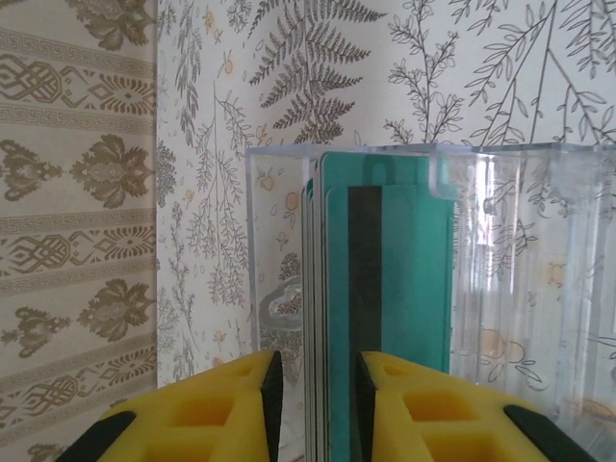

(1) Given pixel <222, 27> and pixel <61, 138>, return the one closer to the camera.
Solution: Pixel <222, 27>.
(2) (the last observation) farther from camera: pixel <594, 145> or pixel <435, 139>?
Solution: Pixel <435, 139>.
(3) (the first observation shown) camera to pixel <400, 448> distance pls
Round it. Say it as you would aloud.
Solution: Two inches.
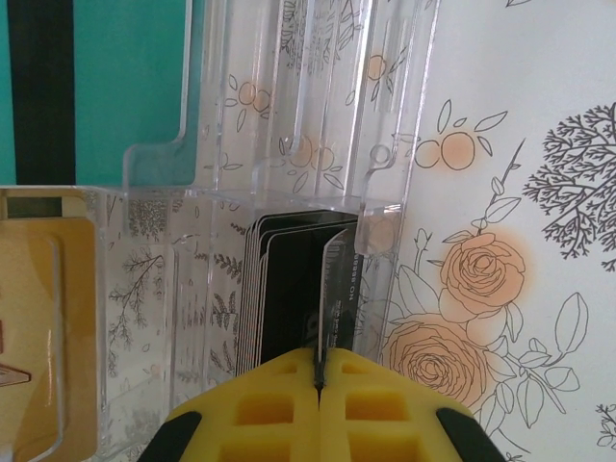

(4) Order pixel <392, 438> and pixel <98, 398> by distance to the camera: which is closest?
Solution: Pixel <392, 438>.
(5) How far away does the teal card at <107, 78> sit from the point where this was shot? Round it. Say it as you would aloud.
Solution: Four inches.
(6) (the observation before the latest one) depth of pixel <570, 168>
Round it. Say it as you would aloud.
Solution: Five inches.
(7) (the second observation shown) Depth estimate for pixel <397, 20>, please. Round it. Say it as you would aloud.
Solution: Five inches.
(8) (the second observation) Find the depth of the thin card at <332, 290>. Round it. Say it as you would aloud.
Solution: Five inches.
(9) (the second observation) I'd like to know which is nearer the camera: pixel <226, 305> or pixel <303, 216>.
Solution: Pixel <303, 216>.
